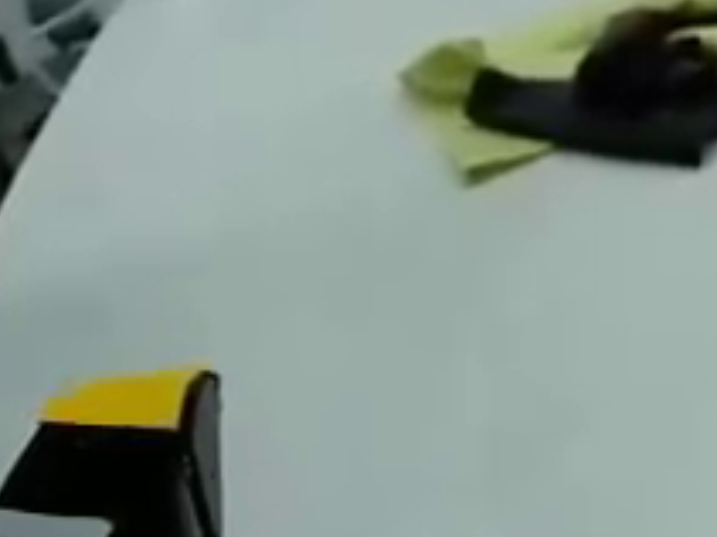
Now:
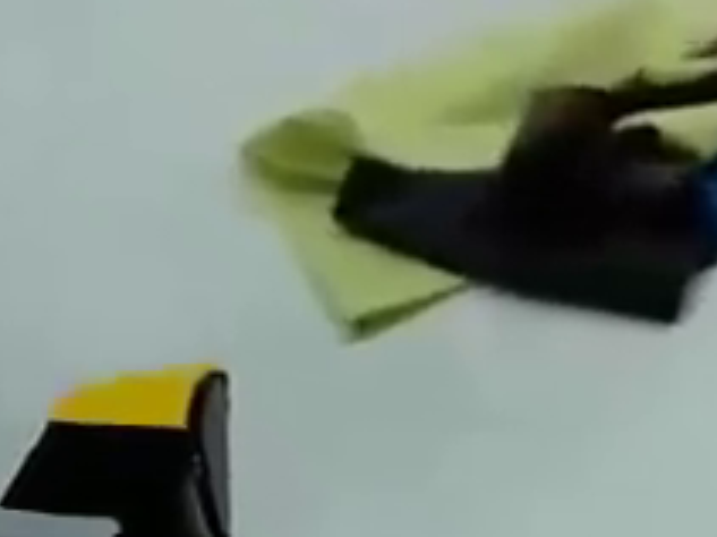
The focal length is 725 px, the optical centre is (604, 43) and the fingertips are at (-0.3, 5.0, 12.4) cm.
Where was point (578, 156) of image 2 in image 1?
[638, 57]
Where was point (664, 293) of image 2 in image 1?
[692, 147]
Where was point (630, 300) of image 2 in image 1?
[668, 153]
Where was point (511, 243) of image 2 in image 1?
[586, 118]
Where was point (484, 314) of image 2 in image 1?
[561, 165]
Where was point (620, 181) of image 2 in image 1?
[669, 75]
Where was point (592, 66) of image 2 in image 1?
out of view
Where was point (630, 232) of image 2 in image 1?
[673, 109]
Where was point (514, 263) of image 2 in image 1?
[588, 133]
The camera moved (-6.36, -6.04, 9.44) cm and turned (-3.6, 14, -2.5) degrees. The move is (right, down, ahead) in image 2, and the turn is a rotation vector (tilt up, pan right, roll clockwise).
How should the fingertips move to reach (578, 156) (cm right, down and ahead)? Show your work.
Same point in image 1: (638, 57)
Lens distortion: small
Without the rotation = (638, 57) rotated by (3.6, -14, 2.5) degrees = (459, 9)
Disparity in y = 9 − 156 = -147 px
Pixels from centre = 9 − 43 = -34 px
Depth = (focal length × move down − pixels from centre × move ahead) ÷ disparity = (725 × (-6.04) − (-34) × 9.44) ÷ (-147) = (-4379 − (-320.96)) ÷ (-147) = -4058.04 ÷ (-147) = 27.6 cm
Right of the camera = (x − centre x) × depth ÷ focal length = (578 − 604) × 27.6 ÷ 725 = -1.0 cm
Down from the camera = (y − centre y) × depth ÷ focal length = (156 − 43) × 27.6 ÷ 725 = 4.3 cm
Offset = (right, down, depth) − fingertips = (-1.0, 4.3, 27.6) − (-0.3, 5.0, 12.4) = (-0.7, -0.7, 15.2) cm
Between the fingers? no
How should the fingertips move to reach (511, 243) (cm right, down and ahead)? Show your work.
Same point in image 1: (586, 118)
Lens distortion: small
Without the rotation = (586, 118) rotated by (3.6, -14, 2.5) degrees = (402, 69)
Disparity in y = 69 − 243 = -174 px
Pixels from centre = 69 − 43 = 26 px
Depth = (focal length × move down − pixels from centre × move ahead) ÷ disparity = (725 × (-6.04) − 26 × 9.44) ÷ (-174) = (-4379 − 245.44) ÷ (-174) = -4624.44 ÷ (-174) = 26.6 cm
Right of the camera ≈ -3.5 cm
Down from the camera ≈ 7.6 cm
Offset = (right, down, depth) − fingertips = (-3.5, 7.6, 26.6) − (-0.3, 5.0, 12.4) = (-3.2, 2.6, 14.2) cm
Between the fingers? no
